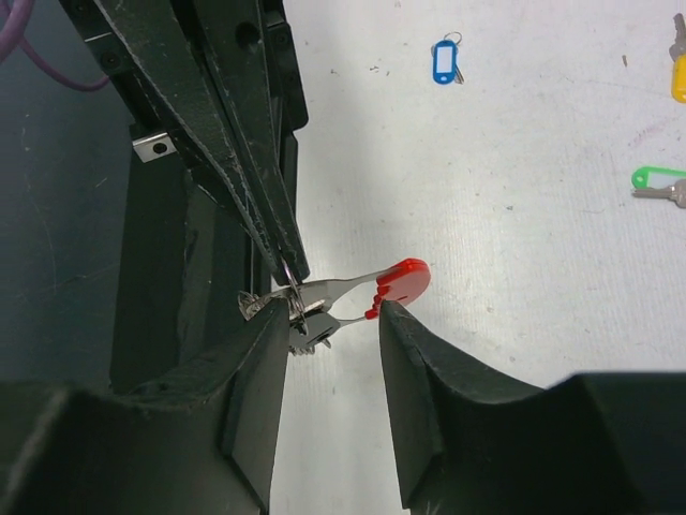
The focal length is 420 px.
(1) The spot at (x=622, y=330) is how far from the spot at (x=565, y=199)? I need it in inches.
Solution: I get 4.7 inches.
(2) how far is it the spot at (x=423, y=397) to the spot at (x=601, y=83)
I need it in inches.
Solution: About 17.2 inches.
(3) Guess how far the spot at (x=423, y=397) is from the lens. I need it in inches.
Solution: Approximately 2.9 inches.
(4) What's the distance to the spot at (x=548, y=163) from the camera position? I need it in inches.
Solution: Roughly 15.0 inches from the viewpoint.
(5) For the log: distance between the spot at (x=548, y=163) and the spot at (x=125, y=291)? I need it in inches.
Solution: I'd say 16.5 inches.
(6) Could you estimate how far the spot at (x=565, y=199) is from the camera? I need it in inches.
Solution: 14.6 inches or so.
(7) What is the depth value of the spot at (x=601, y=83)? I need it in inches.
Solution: It's 15.5 inches away.
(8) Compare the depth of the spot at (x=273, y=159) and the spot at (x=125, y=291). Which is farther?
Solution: the spot at (x=125, y=291)
